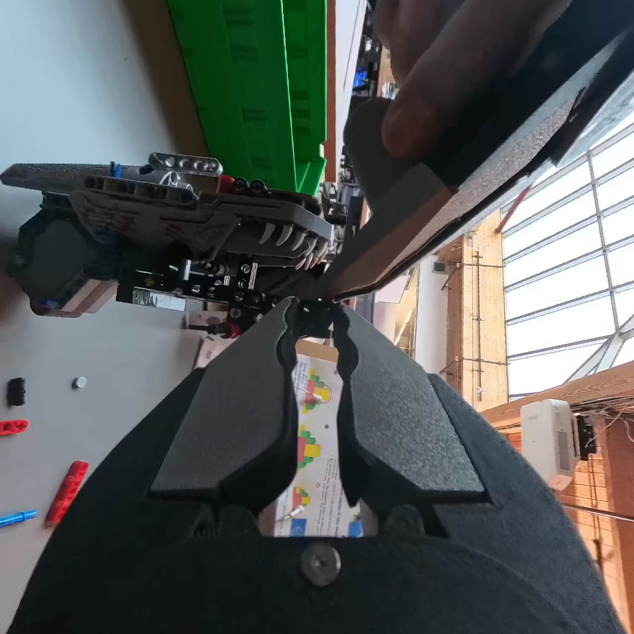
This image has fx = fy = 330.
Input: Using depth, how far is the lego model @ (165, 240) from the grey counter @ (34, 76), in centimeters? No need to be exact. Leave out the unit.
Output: 14
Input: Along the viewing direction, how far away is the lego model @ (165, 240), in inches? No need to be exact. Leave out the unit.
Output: 6
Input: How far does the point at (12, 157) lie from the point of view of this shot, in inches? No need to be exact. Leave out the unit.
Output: 7
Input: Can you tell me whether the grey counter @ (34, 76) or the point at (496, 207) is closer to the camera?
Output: point at (496, 207)
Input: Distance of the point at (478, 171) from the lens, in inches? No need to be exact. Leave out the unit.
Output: 4
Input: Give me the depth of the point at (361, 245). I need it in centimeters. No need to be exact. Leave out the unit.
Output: 13
